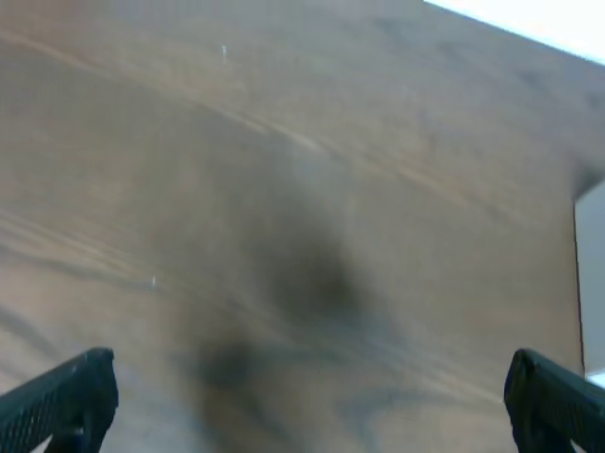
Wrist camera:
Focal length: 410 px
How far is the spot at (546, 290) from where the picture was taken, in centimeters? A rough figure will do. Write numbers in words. Thirty-six centimetres.
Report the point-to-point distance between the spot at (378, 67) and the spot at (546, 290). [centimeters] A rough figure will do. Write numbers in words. Thirty centimetres.
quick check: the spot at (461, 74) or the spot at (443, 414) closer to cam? The spot at (443, 414).
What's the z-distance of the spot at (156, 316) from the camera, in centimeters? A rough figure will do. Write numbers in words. Twenty-nine centimetres.
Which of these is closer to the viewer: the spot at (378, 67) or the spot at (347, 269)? The spot at (347, 269).
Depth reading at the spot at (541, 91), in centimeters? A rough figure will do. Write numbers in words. Fifty-one centimetres.
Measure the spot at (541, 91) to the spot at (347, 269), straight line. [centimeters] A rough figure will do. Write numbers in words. Thirty-eight centimetres.
